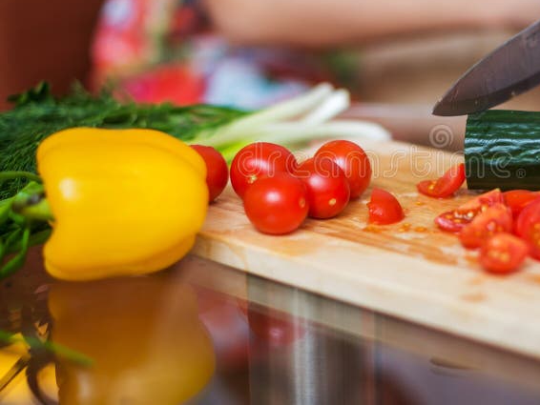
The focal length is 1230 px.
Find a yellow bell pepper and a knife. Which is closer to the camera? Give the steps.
Yellow bell pepper: at (119, 200), depth: about 74.1 cm
Knife: at (537, 50), depth: about 88.8 cm
Depths: 74.1 < 88.8
Closer to the camera: yellow bell pepper
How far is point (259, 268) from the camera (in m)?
0.79
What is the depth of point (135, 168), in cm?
75.6
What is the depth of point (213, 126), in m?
0.97
